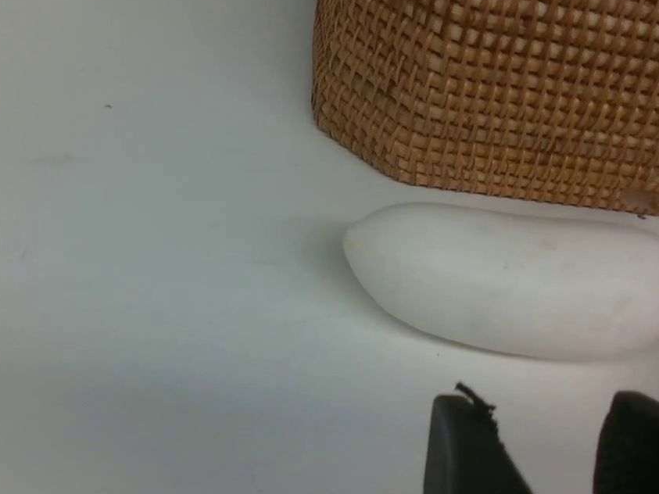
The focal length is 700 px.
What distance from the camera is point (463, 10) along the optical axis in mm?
288

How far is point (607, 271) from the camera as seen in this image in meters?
0.252

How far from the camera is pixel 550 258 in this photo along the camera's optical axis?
252 mm

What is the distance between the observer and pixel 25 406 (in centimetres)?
21.8

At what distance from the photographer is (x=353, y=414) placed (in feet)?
0.800

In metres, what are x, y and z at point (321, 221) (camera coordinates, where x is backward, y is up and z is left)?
(-0.313, 0.011, 0.004)

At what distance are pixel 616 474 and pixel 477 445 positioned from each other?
34 mm

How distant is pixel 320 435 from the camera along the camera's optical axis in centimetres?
23.5

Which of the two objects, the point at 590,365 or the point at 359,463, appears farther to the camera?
the point at 590,365

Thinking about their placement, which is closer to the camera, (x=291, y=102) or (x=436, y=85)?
(x=436, y=85)

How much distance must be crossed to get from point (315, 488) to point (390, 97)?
17.9cm

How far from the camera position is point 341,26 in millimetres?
335

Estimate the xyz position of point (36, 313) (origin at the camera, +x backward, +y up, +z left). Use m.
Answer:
(-0.245, -0.024, 0.105)

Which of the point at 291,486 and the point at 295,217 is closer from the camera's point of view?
the point at 291,486

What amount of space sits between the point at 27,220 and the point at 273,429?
0.133m

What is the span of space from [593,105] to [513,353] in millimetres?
122

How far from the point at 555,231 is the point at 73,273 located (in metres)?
0.178

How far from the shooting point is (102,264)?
0.268 metres

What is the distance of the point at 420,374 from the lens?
0.865 ft

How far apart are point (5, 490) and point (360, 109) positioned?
0.223m

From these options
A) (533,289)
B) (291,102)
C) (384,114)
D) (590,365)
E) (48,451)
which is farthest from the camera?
(291,102)

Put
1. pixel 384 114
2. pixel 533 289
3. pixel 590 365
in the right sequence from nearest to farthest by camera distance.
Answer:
pixel 533 289
pixel 590 365
pixel 384 114

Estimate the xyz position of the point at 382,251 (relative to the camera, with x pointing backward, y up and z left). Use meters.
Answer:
(-0.258, -0.002, -0.019)
